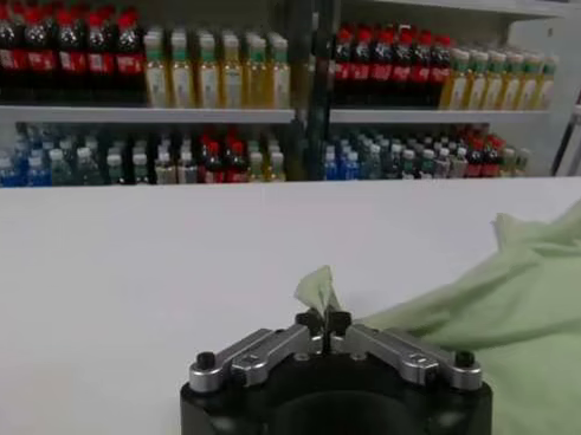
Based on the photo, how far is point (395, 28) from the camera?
136.7 cm

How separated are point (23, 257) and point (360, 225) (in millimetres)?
357

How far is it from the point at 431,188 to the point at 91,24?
3.235 ft

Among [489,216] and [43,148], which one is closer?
[489,216]

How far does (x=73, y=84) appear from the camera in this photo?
1.088 m

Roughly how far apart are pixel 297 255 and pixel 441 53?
115.9 cm

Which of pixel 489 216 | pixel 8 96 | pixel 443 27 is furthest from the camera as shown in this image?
pixel 443 27

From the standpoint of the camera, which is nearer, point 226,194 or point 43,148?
point 226,194

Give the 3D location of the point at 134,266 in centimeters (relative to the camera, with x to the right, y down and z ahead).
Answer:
(-15.1, 4.8, 37.8)

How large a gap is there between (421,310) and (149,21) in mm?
1341

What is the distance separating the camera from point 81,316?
319 millimetres

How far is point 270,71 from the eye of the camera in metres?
1.188

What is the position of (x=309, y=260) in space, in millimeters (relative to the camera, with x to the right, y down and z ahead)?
(20, 45, 403)

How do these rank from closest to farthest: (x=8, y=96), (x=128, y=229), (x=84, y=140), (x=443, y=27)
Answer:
1. (x=128, y=229)
2. (x=8, y=96)
3. (x=84, y=140)
4. (x=443, y=27)

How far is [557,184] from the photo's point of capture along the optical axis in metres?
0.628

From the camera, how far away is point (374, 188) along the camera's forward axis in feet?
1.857

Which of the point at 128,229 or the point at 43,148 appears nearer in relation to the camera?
the point at 128,229

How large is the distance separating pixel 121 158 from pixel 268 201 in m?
0.882

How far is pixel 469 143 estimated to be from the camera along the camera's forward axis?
4.845 ft

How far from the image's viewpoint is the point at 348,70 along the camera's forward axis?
1226 mm

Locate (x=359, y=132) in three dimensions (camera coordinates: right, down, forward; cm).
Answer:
(26.8, -32.8, 150.8)

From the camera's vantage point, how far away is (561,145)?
1402 mm

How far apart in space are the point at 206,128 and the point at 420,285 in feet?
3.767
